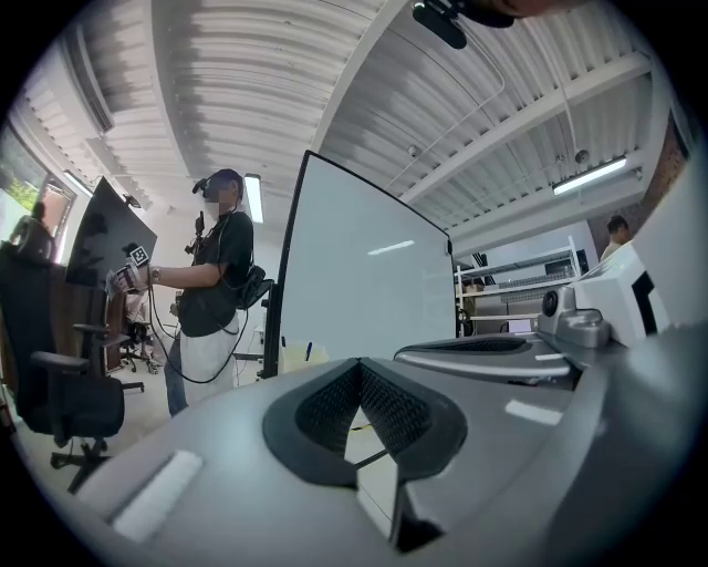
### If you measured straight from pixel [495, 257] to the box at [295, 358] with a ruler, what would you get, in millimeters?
6980 millimeters

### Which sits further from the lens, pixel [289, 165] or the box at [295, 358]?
Pixel [289, 165]

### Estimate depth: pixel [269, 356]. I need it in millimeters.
399 millimeters

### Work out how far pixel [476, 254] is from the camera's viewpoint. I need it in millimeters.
5020 millimeters

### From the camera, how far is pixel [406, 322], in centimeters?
78.1 centimeters

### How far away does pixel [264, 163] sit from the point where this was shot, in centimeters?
178.2 centimeters

